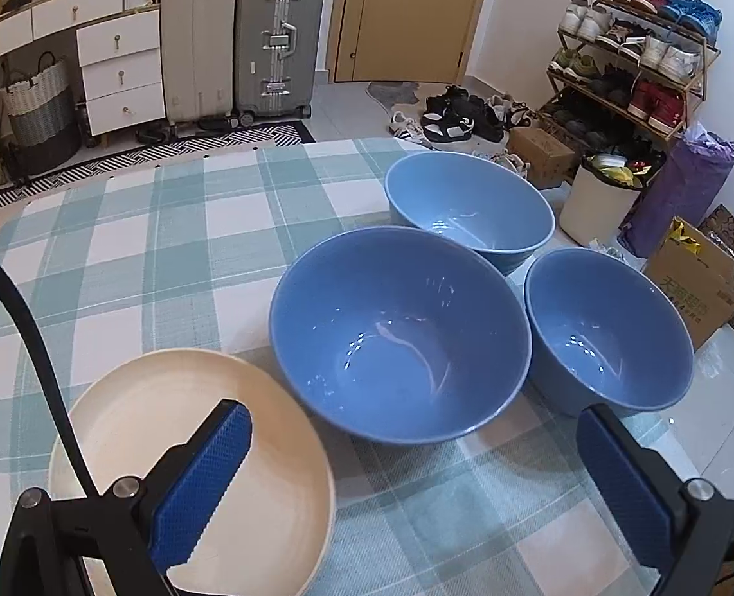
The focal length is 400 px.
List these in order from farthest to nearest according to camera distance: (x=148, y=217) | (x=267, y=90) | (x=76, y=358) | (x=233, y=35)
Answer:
(x=267, y=90) > (x=233, y=35) > (x=148, y=217) > (x=76, y=358)

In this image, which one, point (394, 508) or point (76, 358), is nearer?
point (394, 508)

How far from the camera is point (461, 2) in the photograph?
7.831 ft

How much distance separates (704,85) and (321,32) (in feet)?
8.04

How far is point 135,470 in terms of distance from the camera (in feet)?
0.88

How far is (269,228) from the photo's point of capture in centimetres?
51.7

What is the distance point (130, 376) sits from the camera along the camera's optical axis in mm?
307

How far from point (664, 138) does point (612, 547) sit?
1.99 meters

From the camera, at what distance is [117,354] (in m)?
0.35

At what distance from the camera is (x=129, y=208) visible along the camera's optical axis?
524mm

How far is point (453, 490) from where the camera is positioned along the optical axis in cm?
29.5

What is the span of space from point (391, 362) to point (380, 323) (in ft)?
0.14

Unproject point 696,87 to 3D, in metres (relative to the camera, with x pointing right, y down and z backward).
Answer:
(1.638, -1.088, -1.249)

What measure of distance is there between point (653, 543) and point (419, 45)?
3.28m

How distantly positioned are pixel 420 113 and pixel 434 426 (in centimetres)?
243.7

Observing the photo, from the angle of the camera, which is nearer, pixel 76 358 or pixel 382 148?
pixel 76 358

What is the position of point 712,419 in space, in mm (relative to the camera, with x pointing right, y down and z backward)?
(1299, 480, -1014)

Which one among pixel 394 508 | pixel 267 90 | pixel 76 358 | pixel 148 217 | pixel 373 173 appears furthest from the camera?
pixel 267 90

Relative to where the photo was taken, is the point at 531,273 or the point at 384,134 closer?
the point at 531,273

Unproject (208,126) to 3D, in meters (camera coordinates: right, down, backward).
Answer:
(-0.876, -0.909, -1.862)

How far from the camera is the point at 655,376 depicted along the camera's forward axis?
326 mm

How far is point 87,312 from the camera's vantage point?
0.38m

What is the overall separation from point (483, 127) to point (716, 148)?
139.7cm
